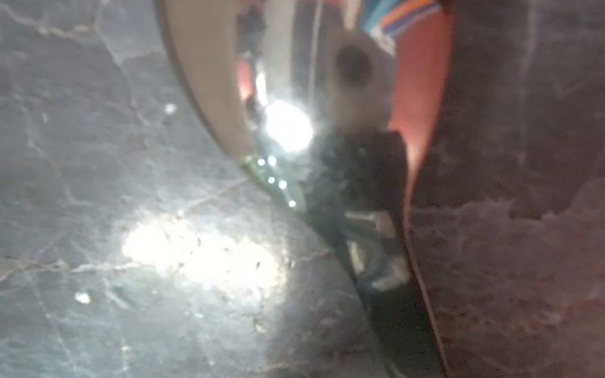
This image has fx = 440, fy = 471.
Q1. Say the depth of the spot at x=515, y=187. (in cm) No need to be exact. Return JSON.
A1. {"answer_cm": 7}

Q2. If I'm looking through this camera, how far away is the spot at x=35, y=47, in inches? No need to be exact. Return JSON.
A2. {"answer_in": 3}

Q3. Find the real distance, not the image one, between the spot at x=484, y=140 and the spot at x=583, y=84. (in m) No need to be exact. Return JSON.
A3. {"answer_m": 0.02}

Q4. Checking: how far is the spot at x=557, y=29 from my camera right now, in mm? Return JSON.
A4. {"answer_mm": 66}

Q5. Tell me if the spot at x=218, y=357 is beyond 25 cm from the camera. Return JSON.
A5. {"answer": false}

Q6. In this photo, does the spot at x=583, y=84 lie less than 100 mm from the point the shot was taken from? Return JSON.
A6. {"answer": true}

